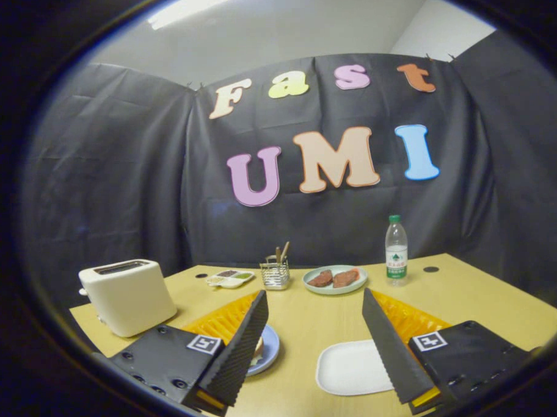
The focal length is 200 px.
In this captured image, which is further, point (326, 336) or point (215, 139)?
point (215, 139)

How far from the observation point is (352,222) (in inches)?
34.37

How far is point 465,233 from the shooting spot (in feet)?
1.94

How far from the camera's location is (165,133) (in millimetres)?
1088

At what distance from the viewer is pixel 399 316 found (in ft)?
0.28

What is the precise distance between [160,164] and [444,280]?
1.48m

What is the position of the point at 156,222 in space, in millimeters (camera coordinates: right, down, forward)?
(-700, 77, 975)

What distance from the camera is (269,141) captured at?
101.8 cm

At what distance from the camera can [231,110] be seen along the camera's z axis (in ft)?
3.67

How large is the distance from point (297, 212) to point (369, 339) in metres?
0.76

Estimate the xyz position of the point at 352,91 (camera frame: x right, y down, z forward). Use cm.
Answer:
(34.6, -72.8, 83.8)

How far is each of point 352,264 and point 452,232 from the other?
0.52 m

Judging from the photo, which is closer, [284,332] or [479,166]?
[284,332]

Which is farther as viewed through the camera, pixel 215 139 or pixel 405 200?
pixel 215 139

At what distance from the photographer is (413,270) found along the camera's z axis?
537mm

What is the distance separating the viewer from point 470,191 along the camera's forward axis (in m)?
0.58

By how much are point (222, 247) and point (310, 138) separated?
2.684ft

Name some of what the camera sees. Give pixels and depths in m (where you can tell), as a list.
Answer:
- white tray [348, 367]
- wooden table [314, 317]: 0.401 m
- blue plate [270, 347]: 0.269 m
- cream toaster [128, 296]
- wire holder [275, 274]
- pale green plate [335, 279]: 0.583 m
